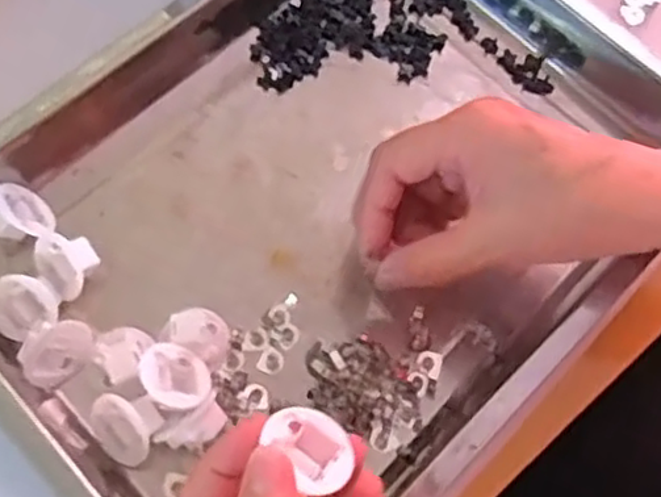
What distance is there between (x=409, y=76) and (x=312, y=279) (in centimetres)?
13.6

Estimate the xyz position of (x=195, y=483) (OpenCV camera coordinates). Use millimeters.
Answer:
(-49, 84, 298)

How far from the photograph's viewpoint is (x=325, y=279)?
42.0cm

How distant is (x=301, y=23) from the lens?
1.534ft

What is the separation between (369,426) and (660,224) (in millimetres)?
165

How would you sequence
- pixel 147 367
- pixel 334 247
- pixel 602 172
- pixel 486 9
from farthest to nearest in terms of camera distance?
pixel 486 9 → pixel 334 247 → pixel 147 367 → pixel 602 172

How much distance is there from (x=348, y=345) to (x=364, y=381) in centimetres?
1.9

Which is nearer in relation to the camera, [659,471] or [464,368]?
[464,368]

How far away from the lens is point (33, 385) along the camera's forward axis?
381 mm

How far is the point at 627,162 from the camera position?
0.330 m

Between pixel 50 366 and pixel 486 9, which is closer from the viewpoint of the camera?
pixel 50 366

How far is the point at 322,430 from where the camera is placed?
0.304 m

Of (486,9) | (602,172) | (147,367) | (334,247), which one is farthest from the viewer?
(486,9)

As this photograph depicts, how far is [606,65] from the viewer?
45.4cm

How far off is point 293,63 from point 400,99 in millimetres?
65

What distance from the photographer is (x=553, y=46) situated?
1.538ft

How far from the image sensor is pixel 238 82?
1.519ft

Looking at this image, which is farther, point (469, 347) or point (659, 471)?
point (659, 471)

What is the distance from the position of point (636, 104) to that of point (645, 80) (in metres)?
0.014

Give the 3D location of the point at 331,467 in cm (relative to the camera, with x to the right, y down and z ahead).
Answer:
(0.0, 7.8, 29.4)

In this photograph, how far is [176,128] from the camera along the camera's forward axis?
1.455ft

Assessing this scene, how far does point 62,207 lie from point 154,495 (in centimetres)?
15.5

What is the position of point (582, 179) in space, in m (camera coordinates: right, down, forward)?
(0.103, -0.028, 0.328)
